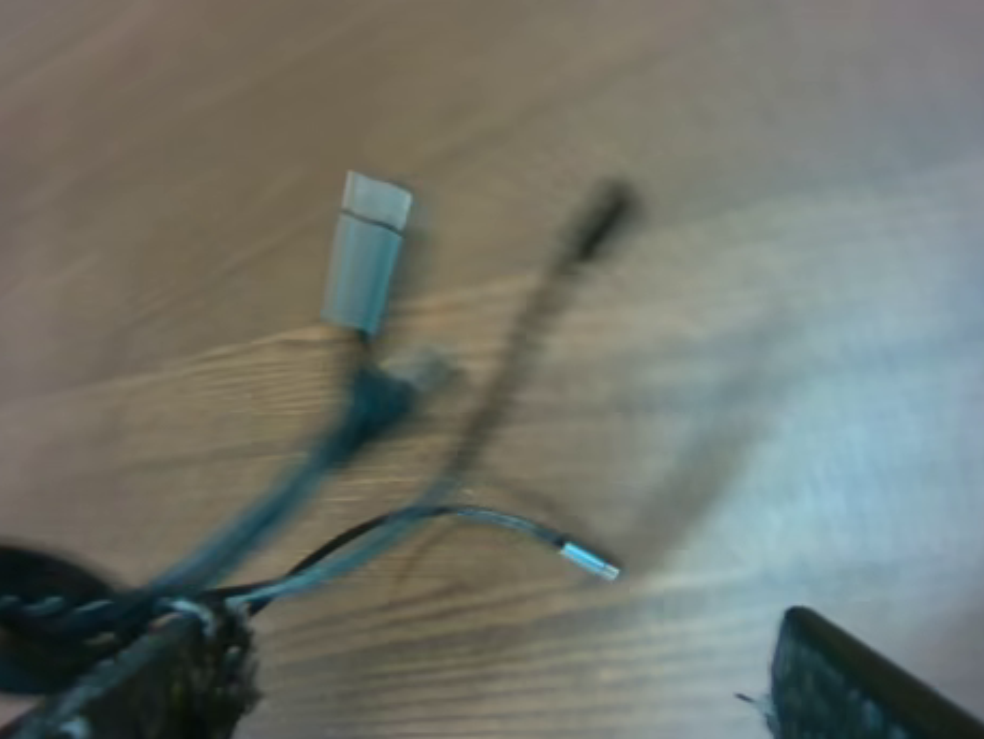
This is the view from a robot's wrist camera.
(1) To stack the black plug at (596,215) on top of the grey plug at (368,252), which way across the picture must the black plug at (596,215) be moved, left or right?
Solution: left
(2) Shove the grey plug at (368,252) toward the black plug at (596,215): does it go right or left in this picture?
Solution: right
